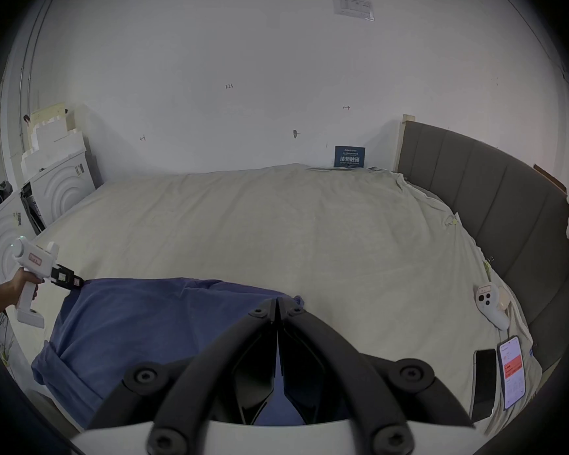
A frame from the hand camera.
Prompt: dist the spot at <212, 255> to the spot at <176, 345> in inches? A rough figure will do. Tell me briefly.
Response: Somewhere around 9 inches.

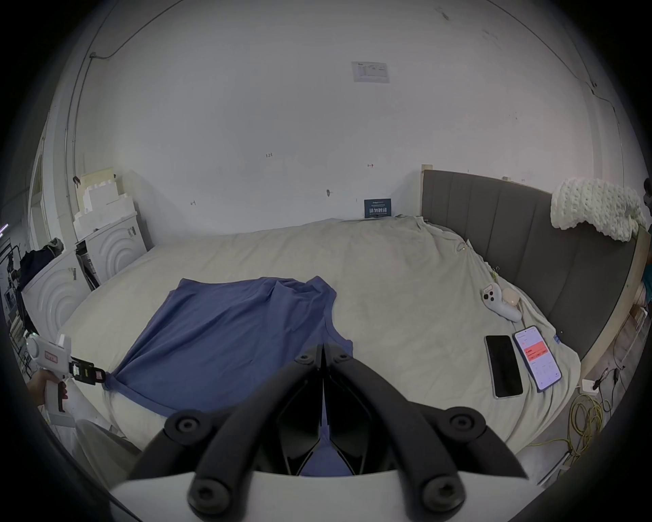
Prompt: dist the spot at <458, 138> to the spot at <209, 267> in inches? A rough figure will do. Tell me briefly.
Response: Somewhere around 66 inches.

